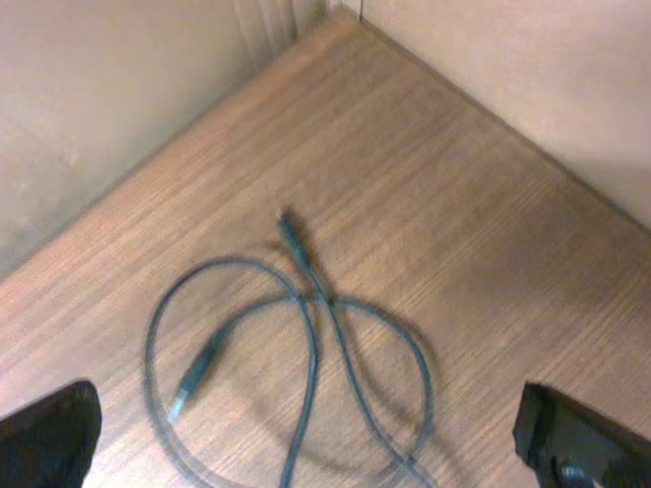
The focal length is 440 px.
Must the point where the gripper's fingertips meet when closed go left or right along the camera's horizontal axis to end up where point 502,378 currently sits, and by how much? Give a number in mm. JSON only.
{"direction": "right", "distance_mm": 97}

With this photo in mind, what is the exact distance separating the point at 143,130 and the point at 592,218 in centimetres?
28.1

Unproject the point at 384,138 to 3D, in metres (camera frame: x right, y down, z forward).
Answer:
(0.038, -0.069, 0.289)

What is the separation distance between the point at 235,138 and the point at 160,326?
132 millimetres

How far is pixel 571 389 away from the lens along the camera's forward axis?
23.1 centimetres

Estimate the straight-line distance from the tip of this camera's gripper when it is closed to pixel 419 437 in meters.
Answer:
0.159

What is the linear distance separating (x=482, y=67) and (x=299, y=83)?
122mm

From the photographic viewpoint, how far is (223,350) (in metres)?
0.253

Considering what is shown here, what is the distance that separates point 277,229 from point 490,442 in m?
0.166

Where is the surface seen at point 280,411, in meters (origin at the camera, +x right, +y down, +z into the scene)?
(-0.025, 0.092, 0.240)

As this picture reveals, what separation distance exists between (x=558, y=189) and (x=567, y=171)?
0.54 inches

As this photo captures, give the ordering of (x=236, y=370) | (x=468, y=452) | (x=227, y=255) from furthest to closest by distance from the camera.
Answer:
(x=227, y=255), (x=236, y=370), (x=468, y=452)

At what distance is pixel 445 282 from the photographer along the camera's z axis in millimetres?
255

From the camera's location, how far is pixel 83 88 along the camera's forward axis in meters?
0.232

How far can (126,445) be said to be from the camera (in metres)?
0.240

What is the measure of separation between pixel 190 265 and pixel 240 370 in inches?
2.86

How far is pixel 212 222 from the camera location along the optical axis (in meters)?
0.280

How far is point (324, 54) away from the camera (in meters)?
0.315

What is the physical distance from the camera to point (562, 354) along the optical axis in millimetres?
238

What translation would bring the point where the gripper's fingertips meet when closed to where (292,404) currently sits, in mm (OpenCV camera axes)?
(-16, 53, 145)

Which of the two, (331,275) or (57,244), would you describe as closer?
(331,275)

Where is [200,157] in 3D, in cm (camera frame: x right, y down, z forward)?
(-8.5, -5.8, 29.6)

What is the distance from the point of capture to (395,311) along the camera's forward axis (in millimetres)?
252

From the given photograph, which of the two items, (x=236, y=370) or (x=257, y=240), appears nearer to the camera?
(x=236, y=370)

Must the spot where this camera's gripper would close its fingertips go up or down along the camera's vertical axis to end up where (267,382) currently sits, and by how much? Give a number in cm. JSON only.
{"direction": "down", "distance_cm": 4.3}

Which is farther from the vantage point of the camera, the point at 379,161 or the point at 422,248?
the point at 379,161

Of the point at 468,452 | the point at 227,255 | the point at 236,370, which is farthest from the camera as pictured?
the point at 227,255
